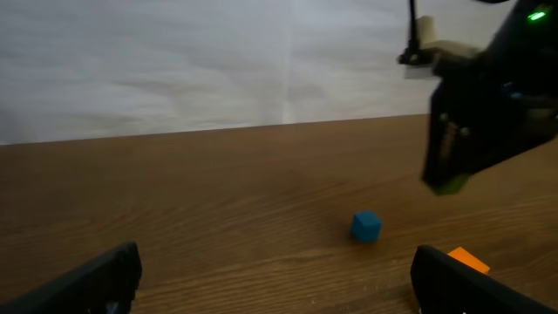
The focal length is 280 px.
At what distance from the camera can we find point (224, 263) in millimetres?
319

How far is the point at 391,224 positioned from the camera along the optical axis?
15.39 inches

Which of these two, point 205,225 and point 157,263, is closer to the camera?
point 157,263

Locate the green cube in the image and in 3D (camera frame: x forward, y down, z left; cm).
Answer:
[451,184], at (25.9, 2.5, -16.5)

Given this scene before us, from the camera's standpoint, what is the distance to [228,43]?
56.5 cm

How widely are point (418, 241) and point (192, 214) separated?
0.992 feet

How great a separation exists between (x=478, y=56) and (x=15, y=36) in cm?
64.0

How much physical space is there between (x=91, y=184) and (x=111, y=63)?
233mm

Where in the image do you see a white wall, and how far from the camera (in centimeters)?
(175,61), 55.2 centimeters

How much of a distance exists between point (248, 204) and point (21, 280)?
0.261m

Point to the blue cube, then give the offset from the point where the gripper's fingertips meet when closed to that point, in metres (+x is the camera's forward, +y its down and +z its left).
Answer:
[366,226], offset (0.254, 0.050, -0.117)

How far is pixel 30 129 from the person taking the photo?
531mm

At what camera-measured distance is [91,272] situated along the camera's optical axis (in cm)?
7.5

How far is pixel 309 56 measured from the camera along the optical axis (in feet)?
2.060

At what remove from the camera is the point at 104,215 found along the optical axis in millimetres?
377

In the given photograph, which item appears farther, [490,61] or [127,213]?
[127,213]

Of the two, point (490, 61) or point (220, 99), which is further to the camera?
point (220, 99)

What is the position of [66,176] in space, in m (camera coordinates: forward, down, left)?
(0.451, 0.030, 0.332)

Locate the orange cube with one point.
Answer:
[468, 258]

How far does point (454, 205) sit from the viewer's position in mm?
439

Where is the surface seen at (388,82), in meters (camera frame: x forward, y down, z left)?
(0.727, -0.194, -0.299)
